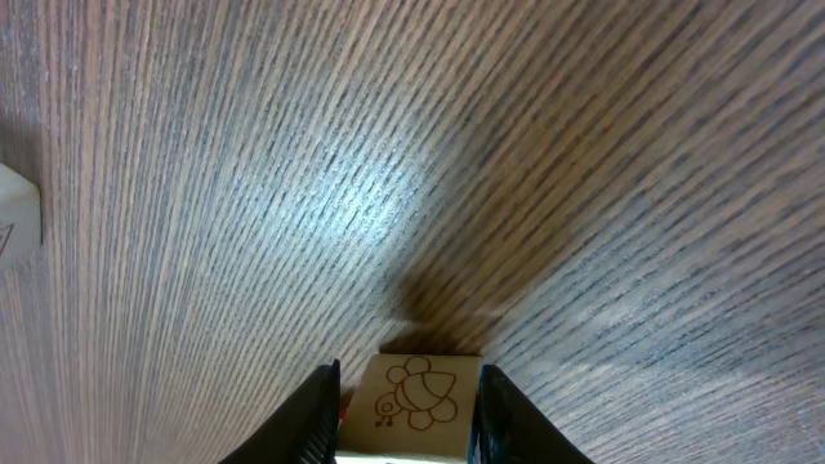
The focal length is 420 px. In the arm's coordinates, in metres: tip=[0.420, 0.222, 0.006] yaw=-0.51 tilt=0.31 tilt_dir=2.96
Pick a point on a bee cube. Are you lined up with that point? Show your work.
Bee cube: at (415, 406)
Going straight down, the gripper lands at: (407, 384)
Error right in the image ≈ 0.002 m
Error up in the image ≈ -0.004 m
Image right, in the arm's axes = (cos(yaw), sin(yaw)) = (cos(-0.51), sin(-0.51)) = (0.873, -0.488)
Image up, in the arm's axes = (-sin(yaw), cos(yaw)) = (0.488, 0.873)
Move = error right × image right + error up × image up = 0.002 × (0.873, -0.488) + (-0.004) × (0.488, 0.873) = (0.000, -0.004) m
Target = tip + move = (0.420, 0.222) + (0.000, -0.004) = (0.420, 0.218) m
Length of the move = √(0.000² + (-0.004)²) = 0.004 m
Lined up (within 0.02 m)? 0.004 < 0.02, so yes
